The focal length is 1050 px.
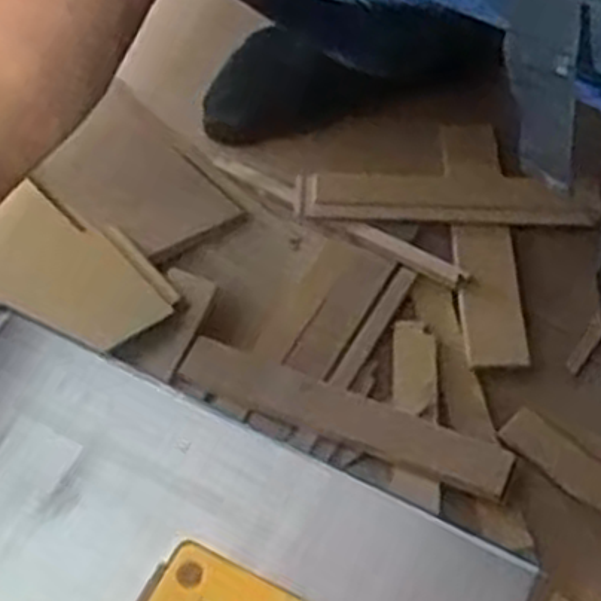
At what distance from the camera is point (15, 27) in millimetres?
355

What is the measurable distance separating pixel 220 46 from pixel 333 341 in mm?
265

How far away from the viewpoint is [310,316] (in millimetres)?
679

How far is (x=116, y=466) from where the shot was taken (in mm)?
350

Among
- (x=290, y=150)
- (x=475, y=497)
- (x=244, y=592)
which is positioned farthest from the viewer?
(x=290, y=150)

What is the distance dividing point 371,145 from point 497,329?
180 mm

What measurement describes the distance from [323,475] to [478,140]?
1.516ft

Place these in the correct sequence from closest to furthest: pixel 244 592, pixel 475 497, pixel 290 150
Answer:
pixel 244 592, pixel 475 497, pixel 290 150

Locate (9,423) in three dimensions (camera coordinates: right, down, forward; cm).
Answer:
(-9.8, 4.1, 36.1)

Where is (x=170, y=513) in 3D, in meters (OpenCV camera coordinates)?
(-0.041, 0.068, 0.342)

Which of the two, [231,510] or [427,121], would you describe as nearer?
[231,510]

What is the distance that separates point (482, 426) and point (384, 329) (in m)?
0.089

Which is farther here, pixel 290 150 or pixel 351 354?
pixel 290 150

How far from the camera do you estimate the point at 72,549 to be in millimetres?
337

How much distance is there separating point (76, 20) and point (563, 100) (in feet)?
0.632

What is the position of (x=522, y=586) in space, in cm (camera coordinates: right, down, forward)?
(6.9, 8.8, 32.6)

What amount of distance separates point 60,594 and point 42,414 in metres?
0.062

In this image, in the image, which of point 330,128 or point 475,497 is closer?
point 475,497

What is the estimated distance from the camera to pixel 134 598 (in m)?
0.331

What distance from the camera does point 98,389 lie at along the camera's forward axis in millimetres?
364

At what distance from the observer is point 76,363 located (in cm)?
36.9

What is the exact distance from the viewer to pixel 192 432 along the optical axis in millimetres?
356

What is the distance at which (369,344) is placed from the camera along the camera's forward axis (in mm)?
667
